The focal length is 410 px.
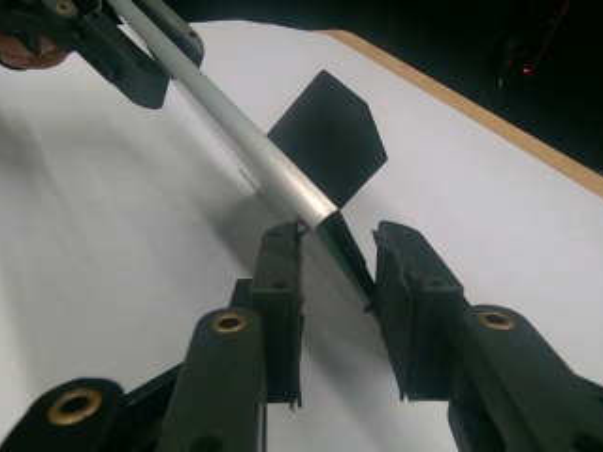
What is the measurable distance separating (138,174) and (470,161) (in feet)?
0.944

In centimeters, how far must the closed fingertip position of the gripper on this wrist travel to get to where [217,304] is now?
12.3

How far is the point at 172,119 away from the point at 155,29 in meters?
0.191

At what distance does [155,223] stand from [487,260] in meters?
0.221

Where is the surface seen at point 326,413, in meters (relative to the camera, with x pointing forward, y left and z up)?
(0.185, -0.012, -0.085)

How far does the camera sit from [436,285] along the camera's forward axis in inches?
2.94

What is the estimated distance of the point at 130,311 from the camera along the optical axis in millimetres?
205

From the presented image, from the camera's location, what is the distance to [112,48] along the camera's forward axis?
17.1cm

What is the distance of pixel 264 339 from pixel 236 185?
0.227 meters

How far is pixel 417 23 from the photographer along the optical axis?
5.778 ft

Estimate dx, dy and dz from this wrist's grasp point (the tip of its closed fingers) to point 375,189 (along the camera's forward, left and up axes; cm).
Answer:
(20.9, -4.9, 3.5)

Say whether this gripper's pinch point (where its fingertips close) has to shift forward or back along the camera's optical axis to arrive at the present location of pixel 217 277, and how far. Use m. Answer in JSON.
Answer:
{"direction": "forward", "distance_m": 0.118}

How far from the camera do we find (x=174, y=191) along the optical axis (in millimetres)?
278

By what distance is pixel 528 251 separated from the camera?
29.6 centimetres

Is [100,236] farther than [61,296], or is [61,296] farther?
[100,236]

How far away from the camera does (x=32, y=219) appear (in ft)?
0.778

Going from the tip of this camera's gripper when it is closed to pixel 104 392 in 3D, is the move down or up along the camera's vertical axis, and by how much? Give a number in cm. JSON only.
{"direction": "down", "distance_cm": 1.7}

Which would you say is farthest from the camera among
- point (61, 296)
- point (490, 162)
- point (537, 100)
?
point (537, 100)

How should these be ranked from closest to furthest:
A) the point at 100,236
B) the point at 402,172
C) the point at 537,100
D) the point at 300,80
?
the point at 100,236, the point at 402,172, the point at 300,80, the point at 537,100

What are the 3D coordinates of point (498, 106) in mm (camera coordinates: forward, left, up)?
(1808, -876, 533)

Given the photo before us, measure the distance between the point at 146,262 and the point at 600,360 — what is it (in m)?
0.266

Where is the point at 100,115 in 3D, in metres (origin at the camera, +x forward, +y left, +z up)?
(0.329, 0.161, 0.089)

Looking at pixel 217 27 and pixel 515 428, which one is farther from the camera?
pixel 217 27

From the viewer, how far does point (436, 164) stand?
365 millimetres

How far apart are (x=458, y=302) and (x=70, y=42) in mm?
188

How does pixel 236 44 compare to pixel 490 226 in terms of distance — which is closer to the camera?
pixel 490 226

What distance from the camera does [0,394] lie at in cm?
16.7
